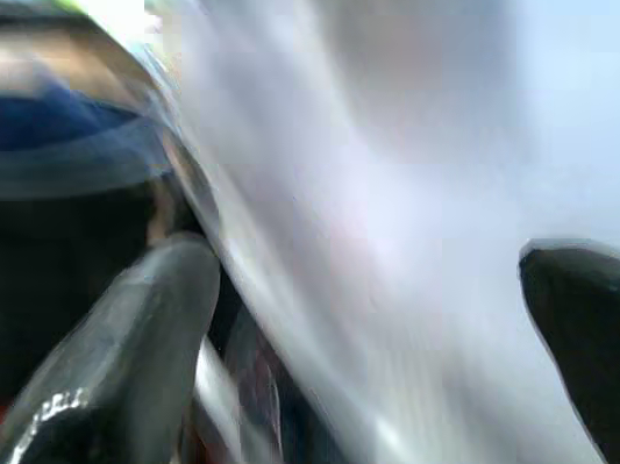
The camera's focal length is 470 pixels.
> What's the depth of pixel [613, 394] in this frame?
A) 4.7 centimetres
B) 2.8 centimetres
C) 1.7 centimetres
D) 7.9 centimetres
D
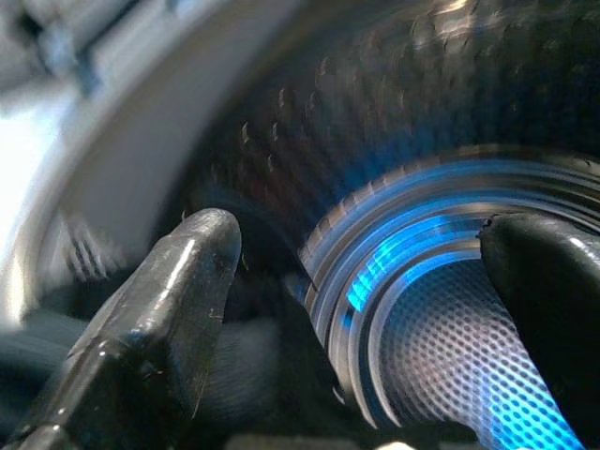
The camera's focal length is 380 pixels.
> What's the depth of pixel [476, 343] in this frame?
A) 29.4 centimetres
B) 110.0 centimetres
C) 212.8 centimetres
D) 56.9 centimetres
D
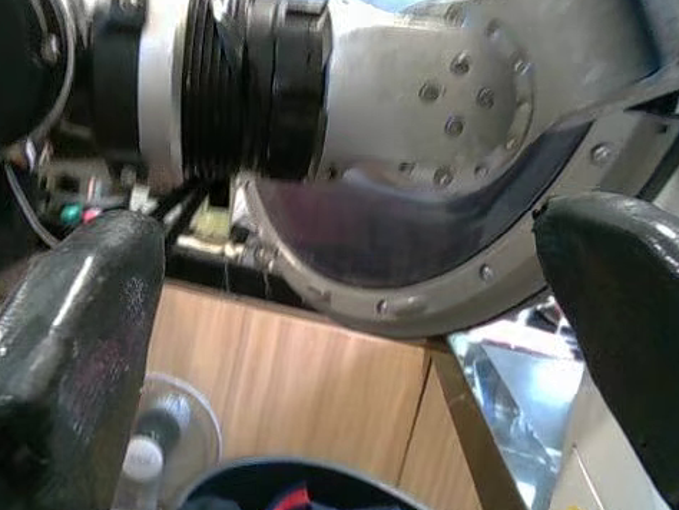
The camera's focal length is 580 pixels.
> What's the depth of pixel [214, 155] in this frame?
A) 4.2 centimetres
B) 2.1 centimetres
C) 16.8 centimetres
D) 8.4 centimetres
C
